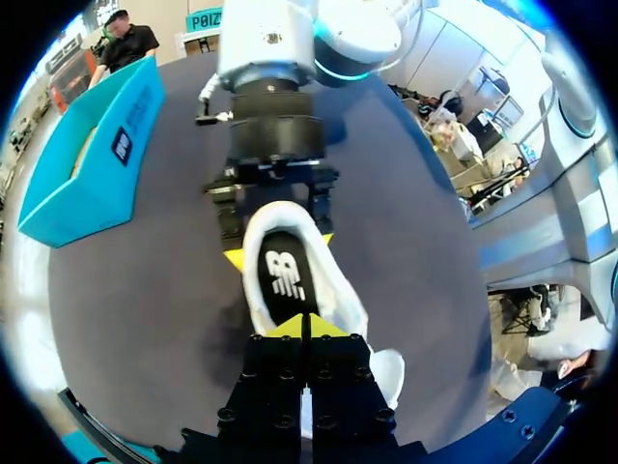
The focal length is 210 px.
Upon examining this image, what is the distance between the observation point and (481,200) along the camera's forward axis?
0.85m

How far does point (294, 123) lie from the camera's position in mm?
106

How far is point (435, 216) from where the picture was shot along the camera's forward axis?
335 mm

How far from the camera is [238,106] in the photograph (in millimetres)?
130

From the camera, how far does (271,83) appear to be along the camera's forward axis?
0.439 ft

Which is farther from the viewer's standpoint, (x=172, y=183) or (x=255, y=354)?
(x=172, y=183)

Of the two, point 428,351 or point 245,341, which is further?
point 428,351

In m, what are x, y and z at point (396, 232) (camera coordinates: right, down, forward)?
(0.143, -0.007, 0.306)

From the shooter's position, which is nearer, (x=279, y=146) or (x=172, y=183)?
(x=279, y=146)

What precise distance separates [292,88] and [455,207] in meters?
0.40

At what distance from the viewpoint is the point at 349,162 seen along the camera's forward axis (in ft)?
1.09

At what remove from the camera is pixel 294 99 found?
140 millimetres

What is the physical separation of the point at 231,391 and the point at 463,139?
2417 mm

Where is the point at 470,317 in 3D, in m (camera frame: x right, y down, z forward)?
(0.324, 0.159, 0.284)

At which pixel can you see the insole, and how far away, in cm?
(282, 275), 21.6 cm

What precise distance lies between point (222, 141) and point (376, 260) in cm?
32.1

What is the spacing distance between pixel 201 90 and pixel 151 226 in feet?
1.17

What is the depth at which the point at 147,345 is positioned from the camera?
0.622 feet
